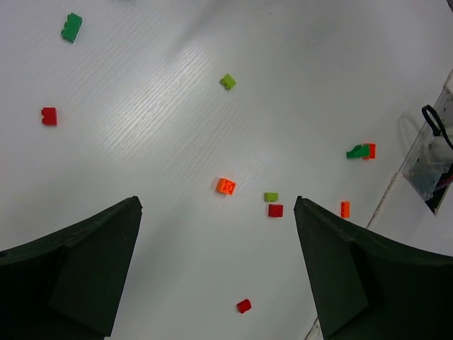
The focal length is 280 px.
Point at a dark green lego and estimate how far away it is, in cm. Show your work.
Location: (73, 24)
Edge pixels: (66, 40), (76, 15)
Size in pixels = √((76 - 66)² + (40 - 15)²) = 27 px
Actual size ≈ 2.6 cm
Distance from the camera = focal length · actual size / size in pixels = 280 · 2.6 / 27 = 27.0 cm
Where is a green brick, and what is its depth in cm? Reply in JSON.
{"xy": [270, 196], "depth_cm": 35.5}
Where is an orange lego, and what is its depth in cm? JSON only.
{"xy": [225, 185], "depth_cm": 32.2}
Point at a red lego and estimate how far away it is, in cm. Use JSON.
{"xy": [49, 112], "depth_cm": 25.4}
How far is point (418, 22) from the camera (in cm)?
48.2
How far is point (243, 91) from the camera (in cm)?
34.2
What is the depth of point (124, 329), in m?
0.29
